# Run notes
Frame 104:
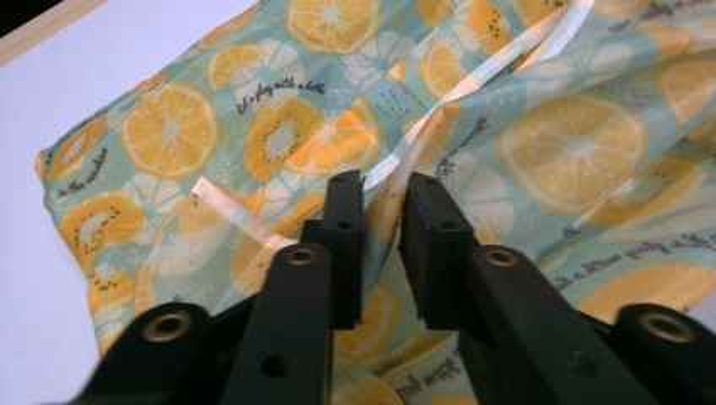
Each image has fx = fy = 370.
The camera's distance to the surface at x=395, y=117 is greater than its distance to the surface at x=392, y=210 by 6.0 centimeters.
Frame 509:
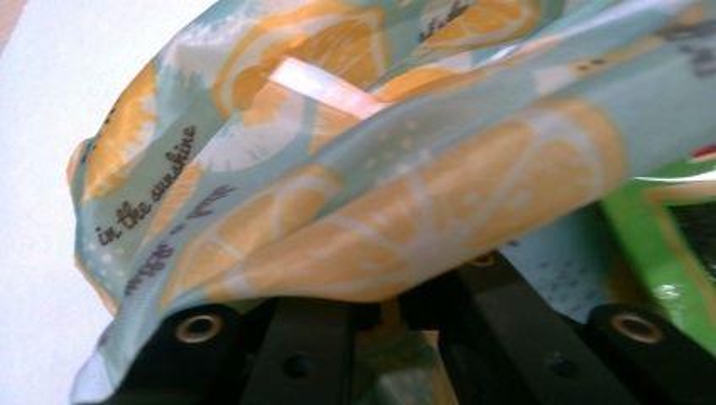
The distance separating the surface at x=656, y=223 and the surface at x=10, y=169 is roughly 22.7 centimeters.
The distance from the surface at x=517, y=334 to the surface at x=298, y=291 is 3.7 centimeters.
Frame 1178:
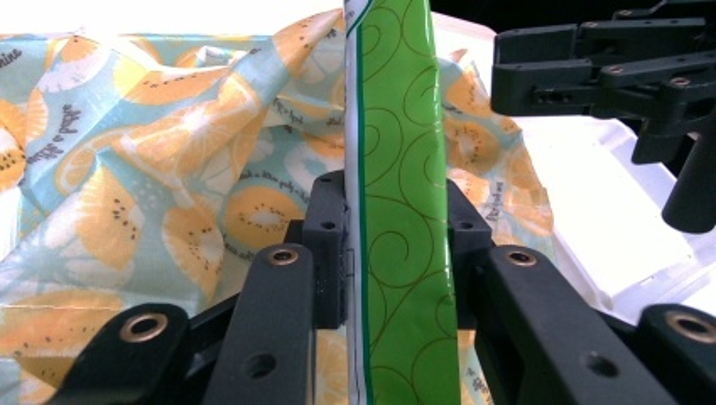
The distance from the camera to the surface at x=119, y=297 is 10.9 centimeters.
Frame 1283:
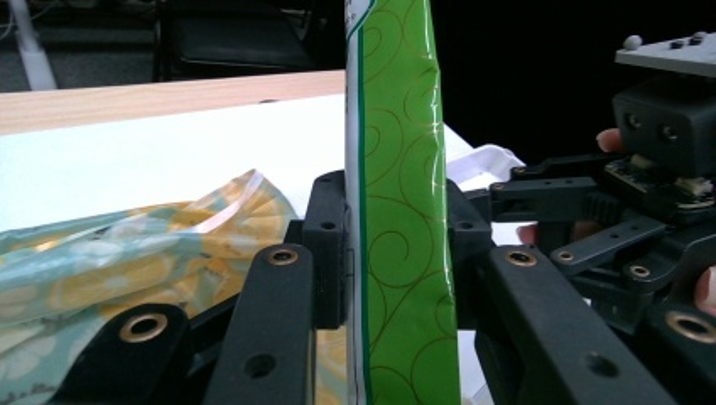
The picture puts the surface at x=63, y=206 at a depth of 27.9 centimeters.
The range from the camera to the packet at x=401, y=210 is 7.9 centimeters.
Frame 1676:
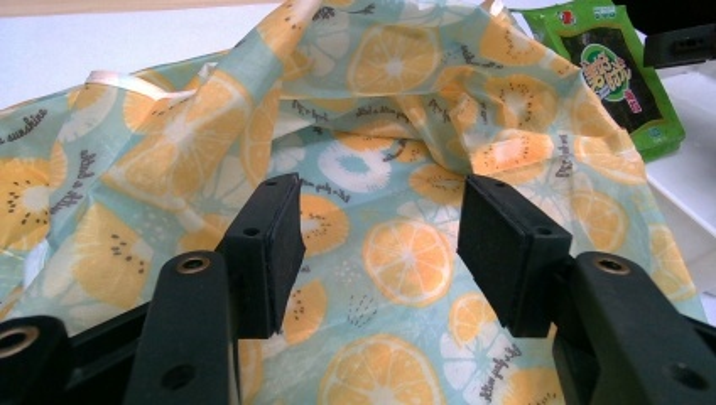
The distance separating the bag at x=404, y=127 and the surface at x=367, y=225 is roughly 8.4 centimeters.
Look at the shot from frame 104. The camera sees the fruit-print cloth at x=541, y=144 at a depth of 13.1 centimeters.
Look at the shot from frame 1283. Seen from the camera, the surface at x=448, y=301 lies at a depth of 7.4 centimeters.
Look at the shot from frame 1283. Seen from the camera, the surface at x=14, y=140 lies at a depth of 30.7 centimeters.
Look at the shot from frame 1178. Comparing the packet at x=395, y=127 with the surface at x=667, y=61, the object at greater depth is the surface at x=667, y=61.
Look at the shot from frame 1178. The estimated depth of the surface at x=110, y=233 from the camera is 10.6 centimeters.
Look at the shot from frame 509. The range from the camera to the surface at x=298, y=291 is 6.7 centimeters.
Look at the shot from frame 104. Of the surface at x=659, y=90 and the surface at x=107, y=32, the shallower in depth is the surface at x=659, y=90.
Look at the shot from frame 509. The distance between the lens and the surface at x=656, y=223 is 7.8 centimeters.
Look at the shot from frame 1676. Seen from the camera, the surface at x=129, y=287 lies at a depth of 10.0 centimeters.
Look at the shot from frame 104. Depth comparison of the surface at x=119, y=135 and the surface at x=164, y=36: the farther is the surface at x=164, y=36.
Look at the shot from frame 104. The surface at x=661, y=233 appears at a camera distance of 12.3 centimeters.
